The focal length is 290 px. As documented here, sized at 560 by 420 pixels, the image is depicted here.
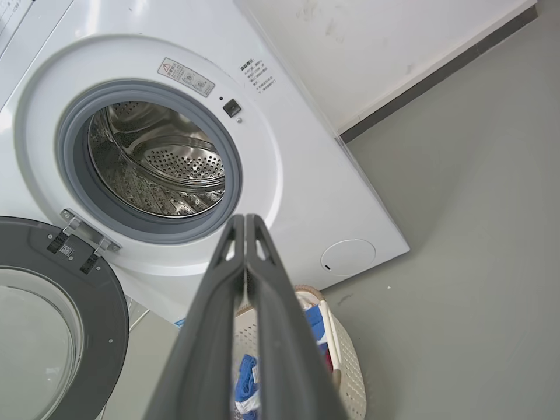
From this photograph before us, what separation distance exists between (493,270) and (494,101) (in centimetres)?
50.4

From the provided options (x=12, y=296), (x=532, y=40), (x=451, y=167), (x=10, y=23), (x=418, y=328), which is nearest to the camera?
(x=10, y=23)

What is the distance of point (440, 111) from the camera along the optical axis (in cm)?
91.2

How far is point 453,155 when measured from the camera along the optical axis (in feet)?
2.53

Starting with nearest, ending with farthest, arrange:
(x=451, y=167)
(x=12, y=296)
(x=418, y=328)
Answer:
1. (x=12, y=296)
2. (x=418, y=328)
3. (x=451, y=167)

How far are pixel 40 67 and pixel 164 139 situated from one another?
0.46 metres

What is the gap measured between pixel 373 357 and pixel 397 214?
1.143 feet

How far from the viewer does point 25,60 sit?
365 mm

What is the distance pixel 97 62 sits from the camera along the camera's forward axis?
0.38 meters

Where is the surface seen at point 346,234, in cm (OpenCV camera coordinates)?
(12.8, 4.7, 58.9)

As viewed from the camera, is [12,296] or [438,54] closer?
[12,296]

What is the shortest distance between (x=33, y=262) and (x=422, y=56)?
118.5 centimetres

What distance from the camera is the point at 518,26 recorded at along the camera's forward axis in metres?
0.92

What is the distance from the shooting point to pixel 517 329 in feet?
1.54

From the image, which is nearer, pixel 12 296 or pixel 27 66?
pixel 27 66

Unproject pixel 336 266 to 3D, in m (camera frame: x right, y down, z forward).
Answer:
(0.119, 0.122, 0.646)

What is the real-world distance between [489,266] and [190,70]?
604 mm

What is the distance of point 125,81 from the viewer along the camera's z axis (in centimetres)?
40.3

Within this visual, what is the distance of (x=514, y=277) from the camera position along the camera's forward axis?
20.34 inches

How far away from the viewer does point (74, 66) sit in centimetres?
38.0

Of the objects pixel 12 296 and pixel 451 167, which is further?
pixel 451 167

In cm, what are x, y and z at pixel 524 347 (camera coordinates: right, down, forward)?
(35.4, 20.0, 44.9)

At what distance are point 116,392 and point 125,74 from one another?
109.4 centimetres
